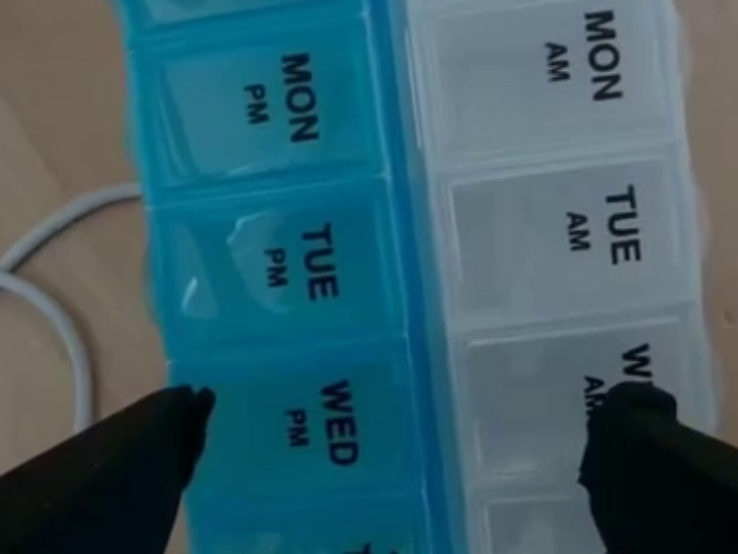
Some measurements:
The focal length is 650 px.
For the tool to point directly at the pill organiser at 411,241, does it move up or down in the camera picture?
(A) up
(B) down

A

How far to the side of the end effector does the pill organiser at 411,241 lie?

right 0.2 in

